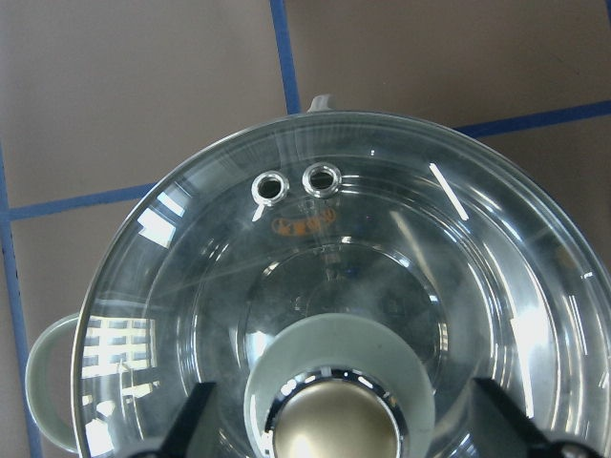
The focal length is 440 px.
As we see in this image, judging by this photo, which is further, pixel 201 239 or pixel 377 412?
pixel 201 239

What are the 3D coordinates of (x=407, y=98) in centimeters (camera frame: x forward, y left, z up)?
(32.6, -7.1, 9.4)

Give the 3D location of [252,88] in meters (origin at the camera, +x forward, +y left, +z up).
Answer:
(0.337, 0.045, 0.105)

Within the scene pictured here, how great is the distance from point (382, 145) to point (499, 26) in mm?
196

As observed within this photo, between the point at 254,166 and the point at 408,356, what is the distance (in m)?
0.109

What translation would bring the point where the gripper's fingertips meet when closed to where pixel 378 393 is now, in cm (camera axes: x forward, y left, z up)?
(-2.6, -1.0, 0.9)

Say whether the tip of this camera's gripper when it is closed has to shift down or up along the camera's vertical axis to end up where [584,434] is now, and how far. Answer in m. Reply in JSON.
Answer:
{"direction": "down", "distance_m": 0.029}

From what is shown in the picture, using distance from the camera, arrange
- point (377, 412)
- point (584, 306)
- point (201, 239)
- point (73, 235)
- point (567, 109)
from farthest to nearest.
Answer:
point (73, 235)
point (567, 109)
point (201, 239)
point (584, 306)
point (377, 412)

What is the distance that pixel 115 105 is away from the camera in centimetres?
34.6

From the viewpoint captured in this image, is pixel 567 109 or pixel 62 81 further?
pixel 62 81

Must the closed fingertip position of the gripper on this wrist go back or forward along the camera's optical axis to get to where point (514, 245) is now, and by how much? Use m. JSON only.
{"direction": "forward", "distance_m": 0.038}

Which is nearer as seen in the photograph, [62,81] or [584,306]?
[584,306]

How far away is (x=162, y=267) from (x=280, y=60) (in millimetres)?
196

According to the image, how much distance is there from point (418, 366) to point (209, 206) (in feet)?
0.394

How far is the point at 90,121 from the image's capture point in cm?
34.7

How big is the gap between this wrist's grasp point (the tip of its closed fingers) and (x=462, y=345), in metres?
0.100

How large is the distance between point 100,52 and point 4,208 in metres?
0.147

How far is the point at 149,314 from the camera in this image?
0.703 ft

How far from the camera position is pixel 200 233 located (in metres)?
0.219

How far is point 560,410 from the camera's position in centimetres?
19.5

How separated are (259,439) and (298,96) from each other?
9.92 inches

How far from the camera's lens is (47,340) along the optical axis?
0.717 feet

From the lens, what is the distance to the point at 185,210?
210 millimetres

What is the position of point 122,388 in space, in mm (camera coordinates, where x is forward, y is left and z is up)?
(208, 89, -77)

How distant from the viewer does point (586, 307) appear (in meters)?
0.183

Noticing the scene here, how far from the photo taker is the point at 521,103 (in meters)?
0.319

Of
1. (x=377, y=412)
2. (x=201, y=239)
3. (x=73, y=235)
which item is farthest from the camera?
(x=73, y=235)
